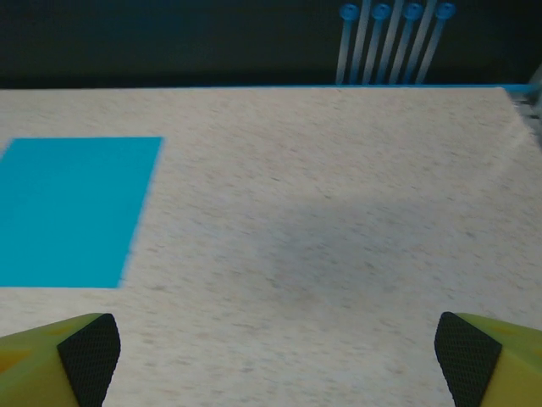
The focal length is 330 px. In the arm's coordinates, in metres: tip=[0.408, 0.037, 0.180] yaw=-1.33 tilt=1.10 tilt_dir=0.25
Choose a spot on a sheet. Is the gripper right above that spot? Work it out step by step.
Sheet: at (72, 211)
Going straight down, the gripper lands at: (280, 405)
Error right in the image ~ -0.210 m
Error up in the image ~ 0.170 m
Image right, in the arm's axes = (cos(yaw), sin(yaw)) = (cos(-1.33), sin(-1.33)) = (0.238, -0.971)
Image up, in the arm's axes = (-sin(yaw), cos(yaw)) = (0.971, 0.238)
Move = error right * image right + error up * image up = -0.210 * (0.238, -0.971) + 0.170 * (0.971, 0.238) = (0.115, 0.244) m
Target = tip + move = (0.408, 0.037) + (0.115, 0.244) = (0.523, 0.281) m
Distance to move = sqrt(0.115**2 + 0.244**2) = 0.270 m
Lined up (within 0.02 m)? 0.270 >= 0.02, so no
